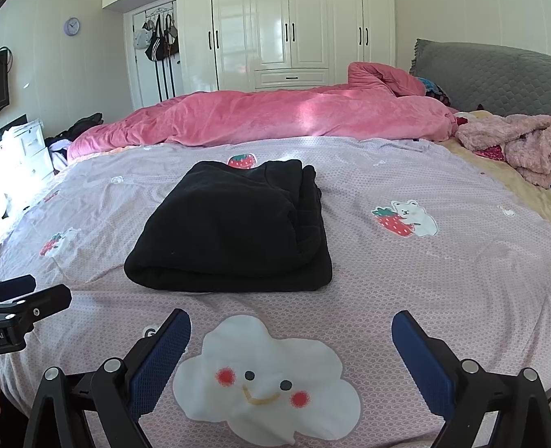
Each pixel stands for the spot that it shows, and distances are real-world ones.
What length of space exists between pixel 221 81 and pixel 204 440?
2.878m

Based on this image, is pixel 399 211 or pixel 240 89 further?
pixel 240 89

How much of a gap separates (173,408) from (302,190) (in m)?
0.268

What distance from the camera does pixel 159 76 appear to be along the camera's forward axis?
2.720m

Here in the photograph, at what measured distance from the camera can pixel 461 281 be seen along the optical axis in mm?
201

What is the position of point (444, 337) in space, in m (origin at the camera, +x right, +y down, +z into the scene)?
(0.135, 0.088, 0.151)

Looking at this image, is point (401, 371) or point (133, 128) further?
point (133, 128)

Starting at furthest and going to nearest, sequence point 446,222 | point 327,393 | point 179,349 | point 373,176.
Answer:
point 373,176
point 446,222
point 327,393
point 179,349

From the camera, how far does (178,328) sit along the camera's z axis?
95 mm

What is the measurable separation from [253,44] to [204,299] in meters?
2.761

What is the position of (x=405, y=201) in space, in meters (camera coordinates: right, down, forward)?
(0.197, -0.037, 0.345)

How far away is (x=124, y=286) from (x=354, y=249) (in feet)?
0.875

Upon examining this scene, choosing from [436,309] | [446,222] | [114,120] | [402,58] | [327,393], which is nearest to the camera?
[327,393]

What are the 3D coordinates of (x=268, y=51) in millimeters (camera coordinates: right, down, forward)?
(-105, -1830, 2198)

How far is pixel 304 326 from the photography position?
18.6cm

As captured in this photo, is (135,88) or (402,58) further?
(135,88)

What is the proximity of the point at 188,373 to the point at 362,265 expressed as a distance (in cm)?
19.1

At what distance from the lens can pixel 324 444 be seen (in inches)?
4.51

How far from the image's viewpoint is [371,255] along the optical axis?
0.253 meters

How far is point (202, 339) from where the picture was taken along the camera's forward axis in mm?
182

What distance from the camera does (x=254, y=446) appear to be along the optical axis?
0.379 ft

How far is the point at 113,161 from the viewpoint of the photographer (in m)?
0.619

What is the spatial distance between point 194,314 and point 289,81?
274.2 cm
